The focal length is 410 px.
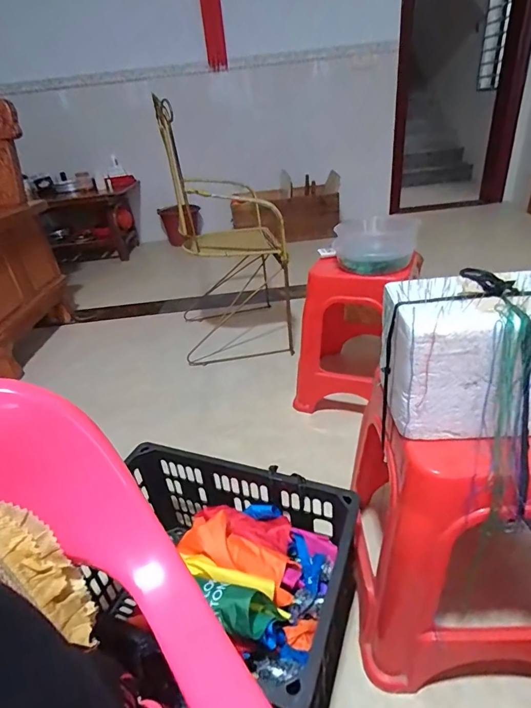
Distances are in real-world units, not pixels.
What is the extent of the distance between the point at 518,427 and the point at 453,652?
0.398m

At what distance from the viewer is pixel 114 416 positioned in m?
1.342

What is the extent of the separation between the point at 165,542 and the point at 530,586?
35.03 inches

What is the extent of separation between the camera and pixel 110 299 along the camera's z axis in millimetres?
2188

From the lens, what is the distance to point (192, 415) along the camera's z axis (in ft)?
4.565

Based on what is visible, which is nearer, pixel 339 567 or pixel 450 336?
pixel 450 336

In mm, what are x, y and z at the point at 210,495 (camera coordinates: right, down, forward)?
(-118, 306, 890)

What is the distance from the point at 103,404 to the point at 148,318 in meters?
0.713

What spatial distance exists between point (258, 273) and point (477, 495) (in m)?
1.467

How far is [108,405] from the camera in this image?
1.393 metres

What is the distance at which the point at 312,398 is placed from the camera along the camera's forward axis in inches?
52.69

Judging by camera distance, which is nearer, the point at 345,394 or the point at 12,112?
the point at 345,394

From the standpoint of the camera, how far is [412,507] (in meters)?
0.592

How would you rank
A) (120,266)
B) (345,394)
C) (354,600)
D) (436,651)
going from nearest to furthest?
1. (436,651)
2. (354,600)
3. (345,394)
4. (120,266)

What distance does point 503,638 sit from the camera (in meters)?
0.643

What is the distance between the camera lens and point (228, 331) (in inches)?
69.56

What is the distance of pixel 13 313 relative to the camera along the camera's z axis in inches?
57.16

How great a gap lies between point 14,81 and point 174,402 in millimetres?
2087

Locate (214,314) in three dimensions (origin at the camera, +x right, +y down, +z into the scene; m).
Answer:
(-0.242, -0.189, 1.947)

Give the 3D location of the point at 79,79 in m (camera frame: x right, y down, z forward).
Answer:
(-1.058, -1.562, 2.329)

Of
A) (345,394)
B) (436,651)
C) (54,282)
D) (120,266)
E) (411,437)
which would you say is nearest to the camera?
(411,437)

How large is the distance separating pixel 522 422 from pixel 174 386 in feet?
4.007

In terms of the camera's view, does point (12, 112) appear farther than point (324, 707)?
Yes
